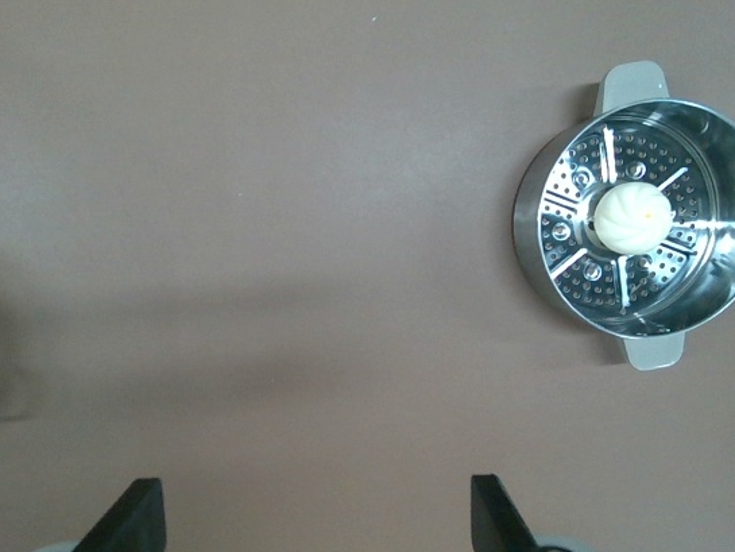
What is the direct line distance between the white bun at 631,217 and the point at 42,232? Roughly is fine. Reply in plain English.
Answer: The actual distance between the white bun at 631,217 and the point at 42,232 is close to 64 centimeters.
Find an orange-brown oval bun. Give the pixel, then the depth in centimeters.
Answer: The camera can't see the orange-brown oval bun from here.
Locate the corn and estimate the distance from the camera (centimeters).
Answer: I can't see the corn here.
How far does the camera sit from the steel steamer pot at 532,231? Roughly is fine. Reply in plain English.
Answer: The estimated depth of the steel steamer pot at 532,231 from the camera is 54 centimeters.
